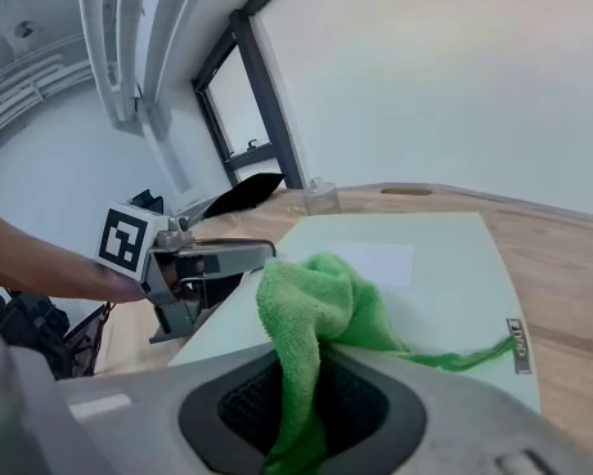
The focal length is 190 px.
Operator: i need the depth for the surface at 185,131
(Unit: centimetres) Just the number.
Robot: 153
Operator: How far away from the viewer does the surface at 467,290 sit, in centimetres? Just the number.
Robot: 11
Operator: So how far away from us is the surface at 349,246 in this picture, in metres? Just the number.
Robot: 0.20
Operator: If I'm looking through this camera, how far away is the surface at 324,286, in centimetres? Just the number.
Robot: 10
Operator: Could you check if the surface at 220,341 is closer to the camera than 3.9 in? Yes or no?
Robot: No.
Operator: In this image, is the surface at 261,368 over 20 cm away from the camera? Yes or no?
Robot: No.
